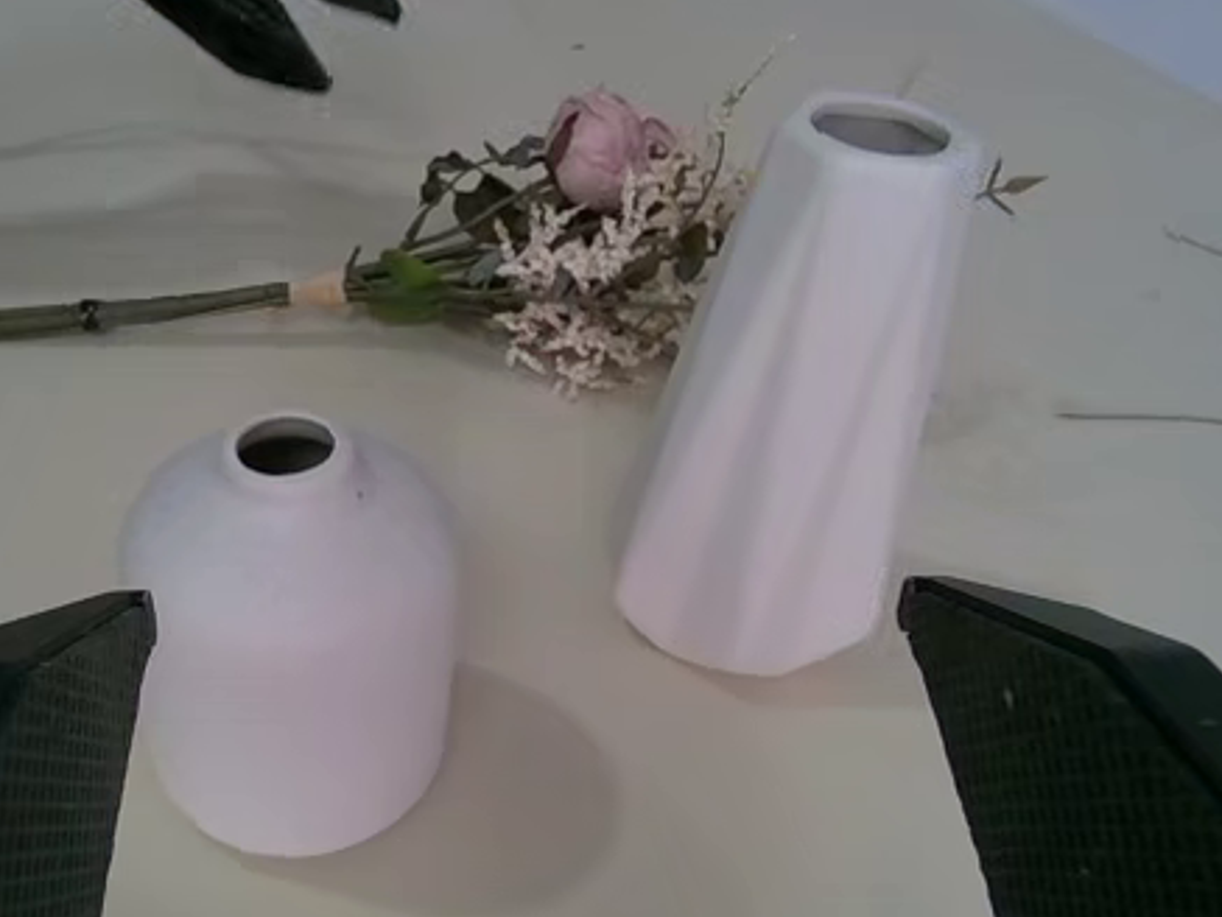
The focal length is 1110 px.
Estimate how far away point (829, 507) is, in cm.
26.7
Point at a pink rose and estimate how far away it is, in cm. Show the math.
Location: (597, 143)
Edges: (573, 199), (629, 105)
Span in the image = √((629 - 573)² + (199 - 105)²) = 109 px
Actual span ≈ 3.8 cm
Depth = focal length × actual span / span in the image = 1110 × 3.8 / 109 = 38.7 cm
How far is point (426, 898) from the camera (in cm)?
25.0
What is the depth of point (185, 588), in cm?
20.8
